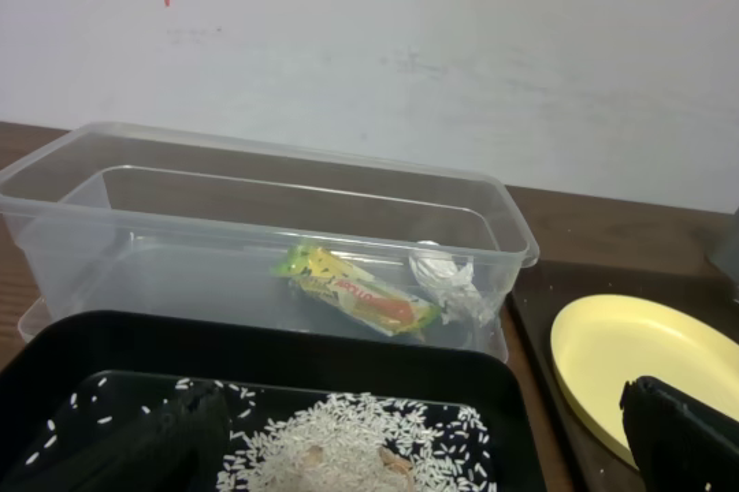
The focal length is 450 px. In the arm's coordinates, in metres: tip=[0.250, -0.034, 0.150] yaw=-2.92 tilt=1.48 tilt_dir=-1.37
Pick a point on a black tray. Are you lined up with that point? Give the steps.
Black tray: at (115, 346)
Going straight down, the gripper lands: below the image
Error right in the image ≈ -0.155 m
Error up in the image ≈ 0.127 m
Image right, in the arm's axes = (cos(yaw), sin(yaw)) = (cos(-2.92), sin(-2.92)) = (-0.976, -0.220)
Image up, in the arm's axes = (-sin(yaw), cos(yaw)) = (0.220, -0.976)
Move = error right · image right + error up · image up = -0.155 · (-0.976, -0.220) + 0.127 · (0.220, -0.976) = (0.179, -0.090) m
New position = tip + move = (0.250, -0.034) + (0.179, -0.090) = (0.429, -0.124) m
Distance to move = √(0.179² + (-0.090)²) = 0.200 m
Lined up (within 0.02 m)? 0.200 ≥ 0.02, so no
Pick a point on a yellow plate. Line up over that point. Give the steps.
Yellow plate: at (624, 339)
Going straight down, the gripper lands: below the image
Error right in the image ≈ 0.208 m
Error up in the image ≈ 0.219 m
Image right, in the arm's axes = (cos(yaw), sin(yaw)) = (cos(-2.92), sin(-2.92)) = (-0.976, -0.220)
Image up, in the arm's axes = (-sin(yaw), cos(yaw)) = (0.220, -0.976)
Move = error right · image right + error up · image up = 0.208 · (-0.976, -0.220) + 0.219 · (0.220, -0.976) = (-0.155, -0.260) m
New position = tip + move = (0.250, -0.034) + (-0.155, -0.260) = (0.095, -0.294) m
Distance to move = √((-0.155)² + (-0.260)²) = 0.303 m
Lined up before the move (within 0.02 m)? 0.303 ≥ 0.02, so no
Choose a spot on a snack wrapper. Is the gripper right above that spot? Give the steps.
Snack wrapper: at (393, 312)
Going straight down, the gripper lands: below the image
Error right in the image ≈ 0.004 m
Error up in the image ≈ 0.161 m
Image right, in the arm's axes = (cos(yaw), sin(yaw)) = (cos(-2.92), sin(-2.92)) = (-0.976, -0.220)
Image up, in the arm's axes = (-sin(yaw), cos(yaw)) = (0.220, -0.976)
Move = error right · image right + error up · image up = 0.004 · (-0.976, -0.220) + 0.161 · (0.220, -0.976) = (0.032, -0.158) m
New position = tip + move = (0.250, -0.034) + (0.032, -0.158) = (0.282, -0.192) m
Distance to move = √(0.032² + (-0.158)²) = 0.161 m
Lined up (within 0.02 m)? 0.161 ≥ 0.02, so no
